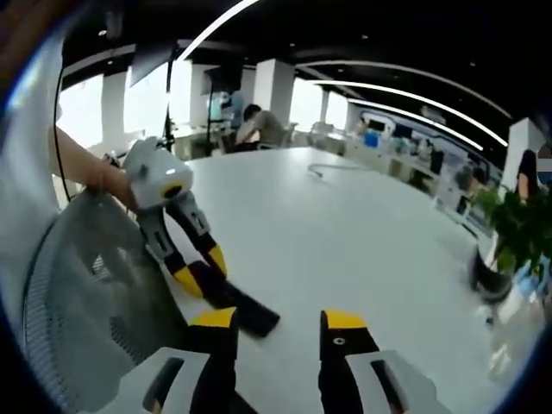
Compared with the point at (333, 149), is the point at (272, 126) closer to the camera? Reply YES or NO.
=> YES
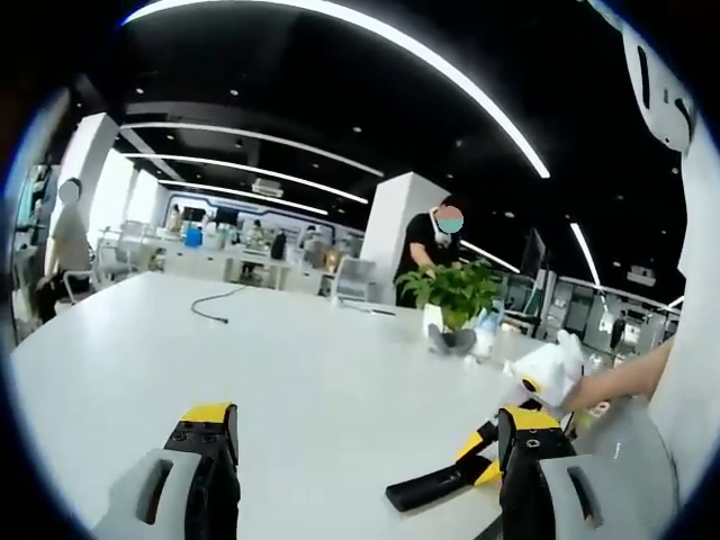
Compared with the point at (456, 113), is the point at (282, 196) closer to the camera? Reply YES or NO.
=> NO
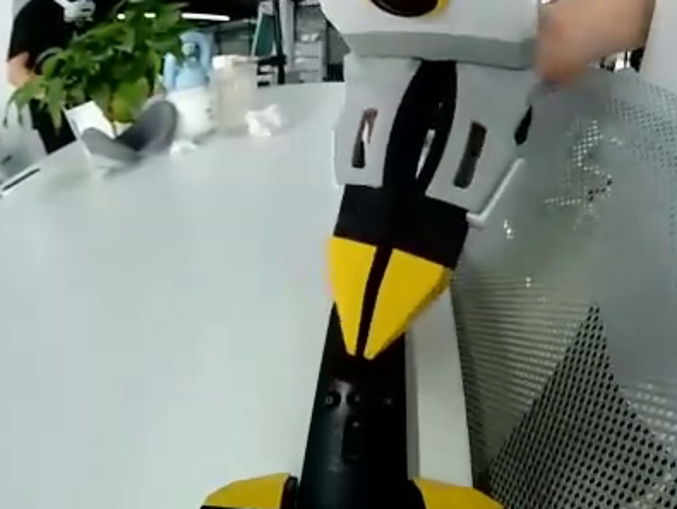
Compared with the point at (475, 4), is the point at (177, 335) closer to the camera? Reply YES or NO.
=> NO
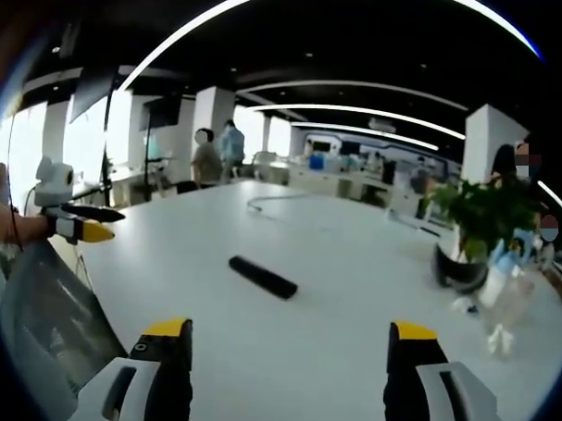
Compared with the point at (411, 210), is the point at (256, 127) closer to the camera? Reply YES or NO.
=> NO
